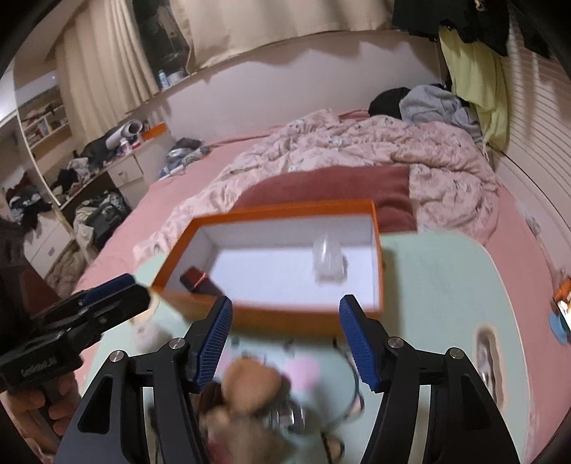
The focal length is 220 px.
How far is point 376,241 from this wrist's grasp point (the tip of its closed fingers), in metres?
0.112

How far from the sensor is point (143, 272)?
35.6 cm

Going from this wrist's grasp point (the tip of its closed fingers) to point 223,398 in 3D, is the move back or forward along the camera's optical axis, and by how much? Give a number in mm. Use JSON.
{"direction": "forward", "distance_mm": 22}

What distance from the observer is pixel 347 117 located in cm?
101.6

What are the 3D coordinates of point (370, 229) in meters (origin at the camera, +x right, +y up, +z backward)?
(0.099, 0.016, -0.241)

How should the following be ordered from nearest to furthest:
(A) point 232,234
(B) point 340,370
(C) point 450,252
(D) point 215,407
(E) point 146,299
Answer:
(E) point 146,299
(D) point 215,407
(B) point 340,370
(C) point 450,252
(A) point 232,234

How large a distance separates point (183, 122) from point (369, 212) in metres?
1.555

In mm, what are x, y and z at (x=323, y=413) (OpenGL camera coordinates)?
(33, -146, -144)

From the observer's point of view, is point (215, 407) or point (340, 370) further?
point (340, 370)

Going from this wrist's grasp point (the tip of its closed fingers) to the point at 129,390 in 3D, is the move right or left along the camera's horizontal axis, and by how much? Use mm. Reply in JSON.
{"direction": "left", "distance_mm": 55}

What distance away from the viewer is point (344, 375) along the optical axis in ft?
0.545

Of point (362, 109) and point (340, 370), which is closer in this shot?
point (340, 370)

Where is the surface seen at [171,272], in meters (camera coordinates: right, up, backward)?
(-0.144, -0.037, -0.250)

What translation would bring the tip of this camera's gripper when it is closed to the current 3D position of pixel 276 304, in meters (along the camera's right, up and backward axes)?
(-0.011, -0.033, -0.111)

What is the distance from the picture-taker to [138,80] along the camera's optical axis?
91.1 cm

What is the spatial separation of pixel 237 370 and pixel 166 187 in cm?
122.5

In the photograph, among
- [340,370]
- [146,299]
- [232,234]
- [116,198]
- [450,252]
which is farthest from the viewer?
[116,198]

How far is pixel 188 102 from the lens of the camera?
116.0 cm

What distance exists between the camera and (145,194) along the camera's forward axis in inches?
49.70

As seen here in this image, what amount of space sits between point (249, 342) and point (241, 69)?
137.8 centimetres

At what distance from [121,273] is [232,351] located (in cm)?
69.5

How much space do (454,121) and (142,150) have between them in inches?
68.27

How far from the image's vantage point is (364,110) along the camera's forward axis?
101.6cm

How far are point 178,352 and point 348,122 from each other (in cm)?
110.8

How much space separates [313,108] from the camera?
110.3 centimetres

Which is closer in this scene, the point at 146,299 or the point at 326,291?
the point at 146,299

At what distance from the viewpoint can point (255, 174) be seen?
648 mm
